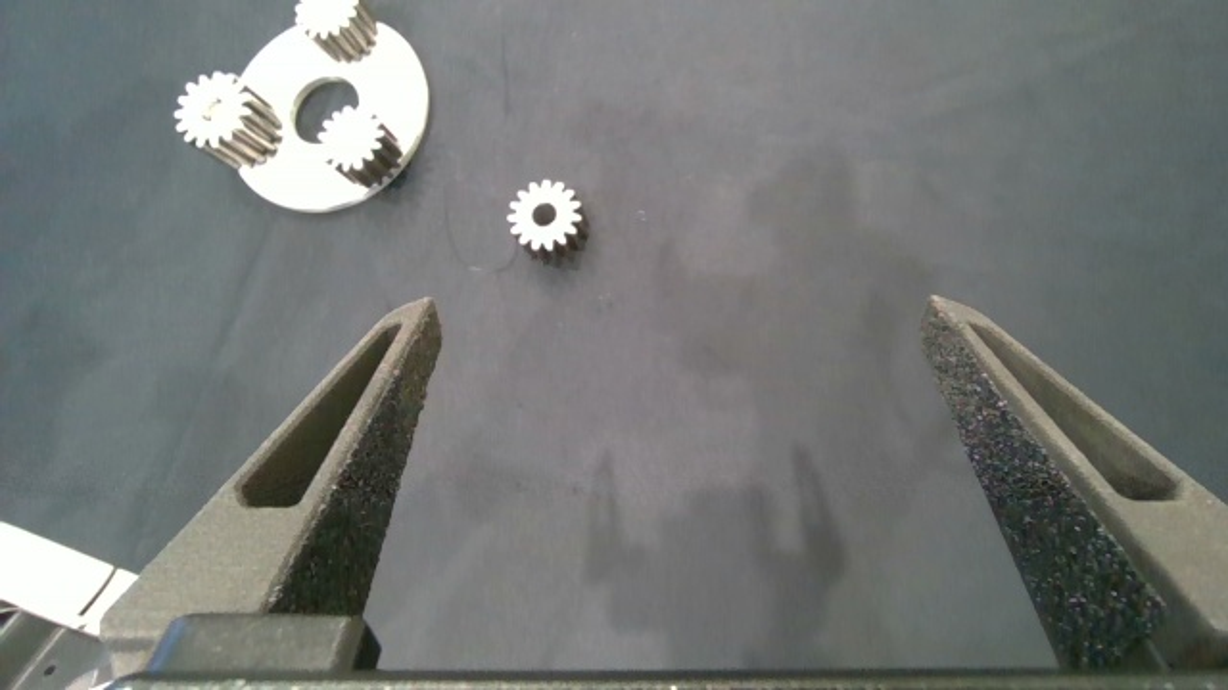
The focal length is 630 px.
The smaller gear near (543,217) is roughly 4.2 cm across.
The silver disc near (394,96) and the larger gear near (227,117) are 9.8 cm apart.
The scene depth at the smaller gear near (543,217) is 35.6 cm.
